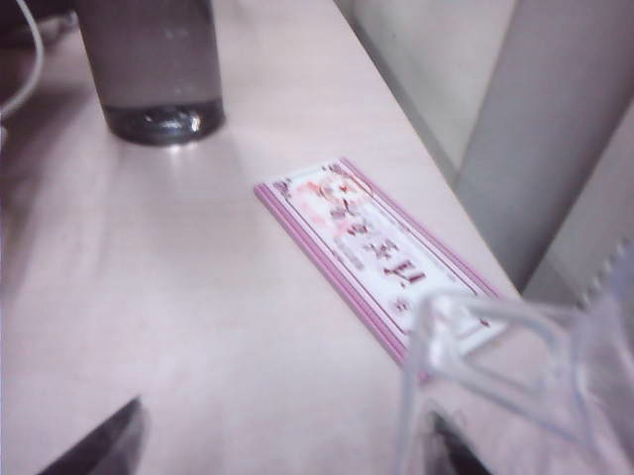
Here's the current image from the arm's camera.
Operator: For the next grasp on the pink card at pixel (371,248), shift left or shift right?
Robot: right
Operator: Would the gripper still be short of the pink card at pixel (371,248) after advancing 26 centimetres in the direction it points?
Robot: nope
